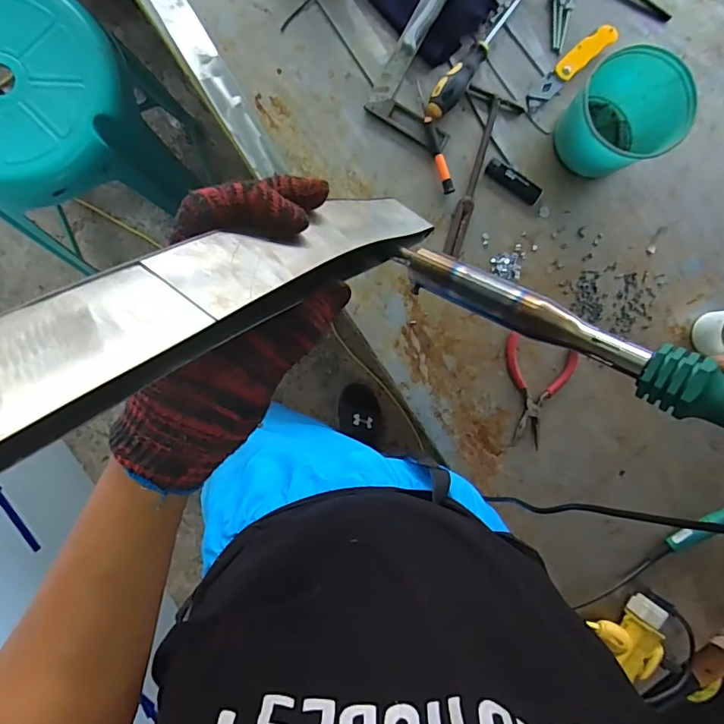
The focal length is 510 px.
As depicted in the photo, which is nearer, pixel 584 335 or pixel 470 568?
pixel 584 335

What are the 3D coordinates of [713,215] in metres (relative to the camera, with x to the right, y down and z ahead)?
(0.487, -0.202, 0.702)

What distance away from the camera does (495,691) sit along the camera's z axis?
247 millimetres

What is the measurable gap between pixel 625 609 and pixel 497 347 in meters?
0.41

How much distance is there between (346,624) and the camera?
285mm

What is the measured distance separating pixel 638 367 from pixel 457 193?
0.47 meters

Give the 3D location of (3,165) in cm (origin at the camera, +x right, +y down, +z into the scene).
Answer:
(-46.4, -25.5, 65.7)

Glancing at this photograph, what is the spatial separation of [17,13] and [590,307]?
0.84 meters

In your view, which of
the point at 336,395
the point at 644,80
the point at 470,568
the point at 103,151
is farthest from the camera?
the point at 336,395

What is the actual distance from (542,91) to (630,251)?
24.2 cm

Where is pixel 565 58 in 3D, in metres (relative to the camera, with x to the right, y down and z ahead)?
(0.264, -0.395, 0.660)

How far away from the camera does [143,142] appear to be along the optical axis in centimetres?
73.4

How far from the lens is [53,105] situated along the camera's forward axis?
2.151ft

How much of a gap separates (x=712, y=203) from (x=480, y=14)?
0.40 meters

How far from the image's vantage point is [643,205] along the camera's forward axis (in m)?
0.69

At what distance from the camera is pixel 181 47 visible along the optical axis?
60.7 cm

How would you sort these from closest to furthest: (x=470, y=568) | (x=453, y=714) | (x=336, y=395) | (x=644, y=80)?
(x=453, y=714), (x=470, y=568), (x=644, y=80), (x=336, y=395)

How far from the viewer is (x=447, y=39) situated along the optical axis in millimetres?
643

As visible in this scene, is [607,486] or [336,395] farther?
[336,395]

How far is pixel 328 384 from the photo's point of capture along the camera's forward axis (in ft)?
4.66

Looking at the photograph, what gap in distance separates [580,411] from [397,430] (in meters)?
0.79

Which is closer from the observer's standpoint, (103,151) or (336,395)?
(103,151)

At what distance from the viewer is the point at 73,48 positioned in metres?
0.65
